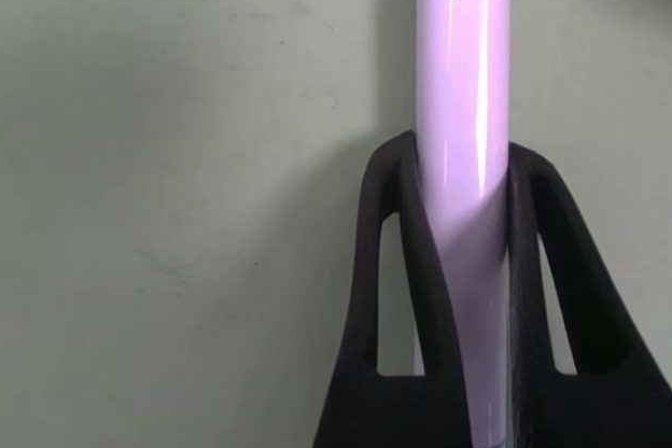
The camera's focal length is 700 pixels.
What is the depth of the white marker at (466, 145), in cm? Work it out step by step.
Real span ≈ 1.8 cm
Endpoints: (418, 145), (507, 145)
Apparent span = 507 − 418 = 89 px
Distance = focal length × real span ÷ apparent span = 700 × 1.8 ÷ 89 = 14.2 cm
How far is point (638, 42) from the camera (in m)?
0.13
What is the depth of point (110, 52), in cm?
13.0
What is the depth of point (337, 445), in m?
0.10
